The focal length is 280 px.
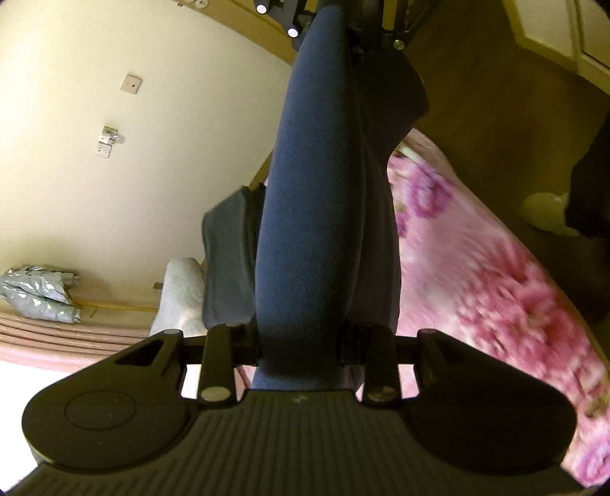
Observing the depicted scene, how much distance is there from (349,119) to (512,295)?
39.5 centimetres

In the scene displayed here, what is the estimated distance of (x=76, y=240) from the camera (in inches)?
53.09

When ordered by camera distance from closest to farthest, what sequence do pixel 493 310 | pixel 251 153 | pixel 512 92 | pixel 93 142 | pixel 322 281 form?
1. pixel 322 281
2. pixel 493 310
3. pixel 512 92
4. pixel 93 142
5. pixel 251 153

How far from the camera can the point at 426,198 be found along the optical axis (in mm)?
470

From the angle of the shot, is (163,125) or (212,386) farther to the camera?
(163,125)

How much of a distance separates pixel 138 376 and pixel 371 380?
0.064 metres

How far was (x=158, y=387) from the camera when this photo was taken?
60 millimetres

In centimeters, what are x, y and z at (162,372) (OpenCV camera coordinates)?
(-4.0, 3.5, 6.8)

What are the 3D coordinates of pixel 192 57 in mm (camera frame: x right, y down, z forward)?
(-532, -918, 1072)

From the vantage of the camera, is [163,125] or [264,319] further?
[163,125]

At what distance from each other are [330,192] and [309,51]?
7.8 cm

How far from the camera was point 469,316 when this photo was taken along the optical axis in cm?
38.5

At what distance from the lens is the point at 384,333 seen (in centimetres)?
9.4

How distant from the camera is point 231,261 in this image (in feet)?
1.918

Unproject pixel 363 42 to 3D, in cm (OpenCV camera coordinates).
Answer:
(3.6, -12.2, 13.4)

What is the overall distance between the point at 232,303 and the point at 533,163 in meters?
1.050

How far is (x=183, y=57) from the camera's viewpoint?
1.049m

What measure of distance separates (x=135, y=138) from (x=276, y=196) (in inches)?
58.86

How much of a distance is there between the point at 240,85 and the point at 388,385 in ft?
5.108

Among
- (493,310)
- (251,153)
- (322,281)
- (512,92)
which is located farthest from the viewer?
(251,153)

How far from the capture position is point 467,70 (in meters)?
0.894

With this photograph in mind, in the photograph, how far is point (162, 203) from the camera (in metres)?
1.539

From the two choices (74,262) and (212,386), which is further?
(74,262)
